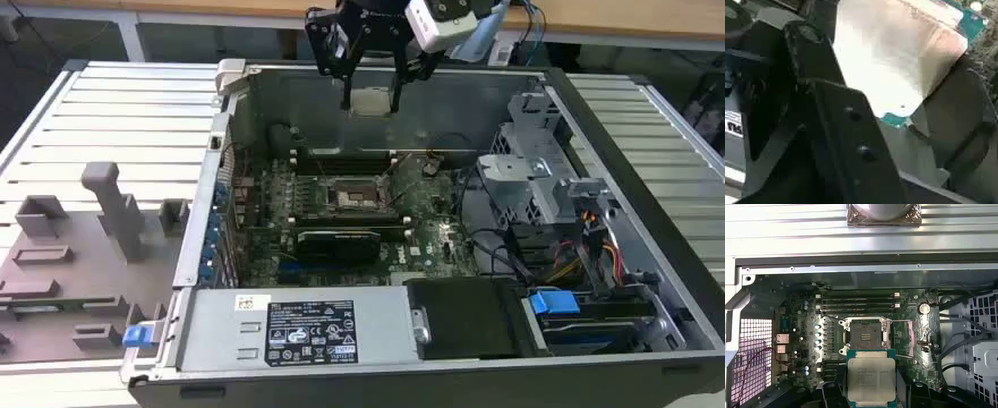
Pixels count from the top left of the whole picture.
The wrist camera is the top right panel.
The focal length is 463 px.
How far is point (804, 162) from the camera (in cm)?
8.1
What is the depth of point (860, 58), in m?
0.15
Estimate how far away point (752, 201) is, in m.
0.07
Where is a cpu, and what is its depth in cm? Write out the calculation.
Position in the image: (891, 49)
Edge pixels: (836, 9), (944, 76)
Size in pixels = sqrt((944 - 836)^2 + (76 - 9)^2) = 127 px
Actual size ≈ 4.1 cm
Distance from the camera = focal length * actual size / size in pixels = 463 * 4.1 / 127 = 14.9 cm
